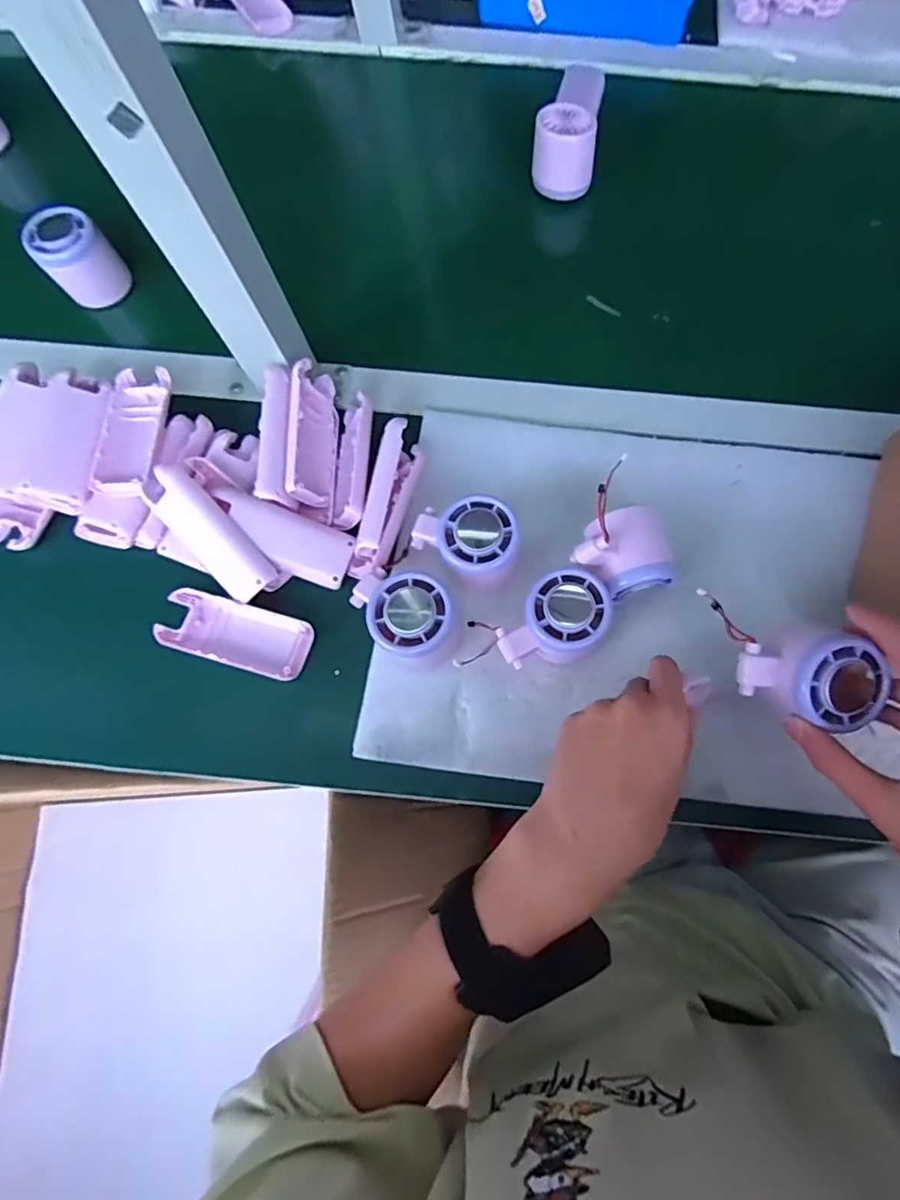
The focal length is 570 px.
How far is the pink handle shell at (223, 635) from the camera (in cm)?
41.1
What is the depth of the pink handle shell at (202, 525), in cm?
39.9
